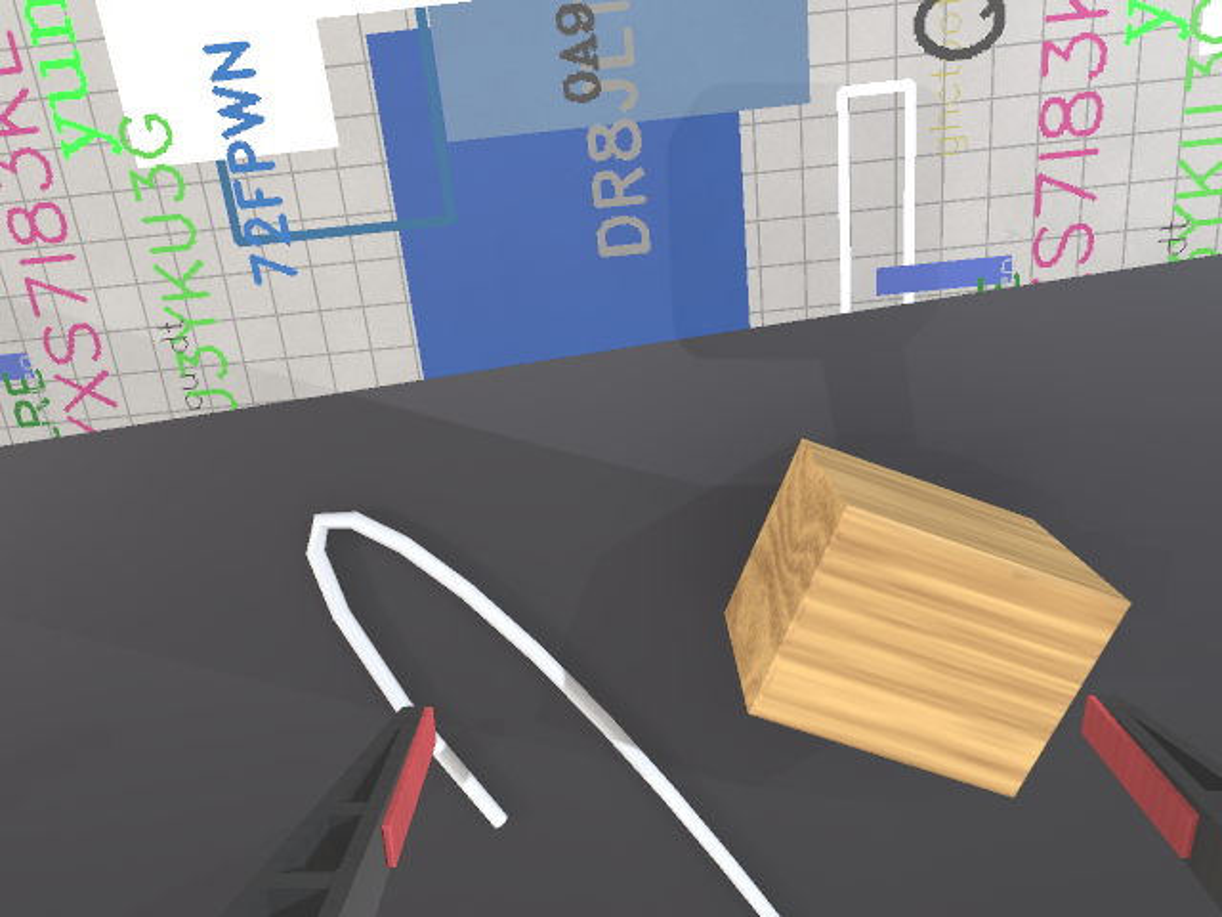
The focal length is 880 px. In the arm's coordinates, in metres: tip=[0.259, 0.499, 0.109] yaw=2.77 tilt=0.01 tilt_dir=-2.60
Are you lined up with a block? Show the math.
Block: at (913, 621)
Where the gripper would land: (701, 496)
Error right in the image ≈ 0.032 m
Error up in the image ≈ -0.009 m
Image right, in the arm's axes = (cos(yaw), sin(yaw)) = (cos(2.77), sin(2.77)) = (-0.932, 0.363)
Image up, in the arm's axes = (-sin(yaw), cos(yaw)) = (-0.363, -0.932)
Move = error right * image right + error up * image up = 0.032 * (-0.932, 0.363) + (-0.009) * (-0.363, -0.932) = (-0.027, 0.020) m
Target = tip + move = (0.259, 0.499) + (-0.027, 0.020) = (0.232, 0.519) m
Distance to move = sqrt((-0.027)^2 + 0.020^2) = 0.034 m
Lined up (within 0.02 m)? 0.034 >= 0.02, so no
